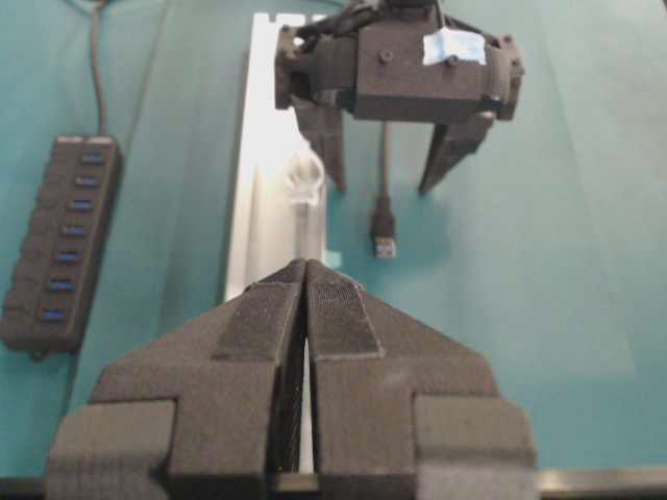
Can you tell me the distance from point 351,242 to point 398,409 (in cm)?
38.0

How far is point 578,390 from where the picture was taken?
39.8 centimetres

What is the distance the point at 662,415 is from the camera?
1.280 ft

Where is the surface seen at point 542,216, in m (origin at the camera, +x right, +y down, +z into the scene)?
(0.159, -0.022, 0.474)

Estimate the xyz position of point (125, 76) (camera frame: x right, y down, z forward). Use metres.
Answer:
(-0.160, -0.139, 0.543)

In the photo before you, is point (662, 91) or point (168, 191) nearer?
point (168, 191)

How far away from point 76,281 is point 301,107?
0.176 metres

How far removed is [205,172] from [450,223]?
0.593 ft

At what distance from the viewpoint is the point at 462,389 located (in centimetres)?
7.9

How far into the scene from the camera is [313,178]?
1.451ft

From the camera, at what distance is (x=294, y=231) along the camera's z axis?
43.6 cm

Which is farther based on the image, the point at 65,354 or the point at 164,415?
the point at 65,354

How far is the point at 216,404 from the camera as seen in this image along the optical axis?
7.8 cm

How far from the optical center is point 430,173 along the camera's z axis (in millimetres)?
442

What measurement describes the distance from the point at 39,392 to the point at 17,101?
0.253m

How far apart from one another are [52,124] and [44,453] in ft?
0.847

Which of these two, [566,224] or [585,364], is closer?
[585,364]

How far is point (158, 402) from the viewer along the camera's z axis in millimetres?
78

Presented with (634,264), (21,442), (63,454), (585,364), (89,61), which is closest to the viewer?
(63,454)

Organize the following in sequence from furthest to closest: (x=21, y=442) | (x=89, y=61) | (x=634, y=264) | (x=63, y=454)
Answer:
(x=89, y=61) → (x=634, y=264) → (x=21, y=442) → (x=63, y=454)

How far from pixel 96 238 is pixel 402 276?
203 millimetres

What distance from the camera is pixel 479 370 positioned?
0.082 metres

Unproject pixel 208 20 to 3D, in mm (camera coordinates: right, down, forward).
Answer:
(-99, -200, 587)
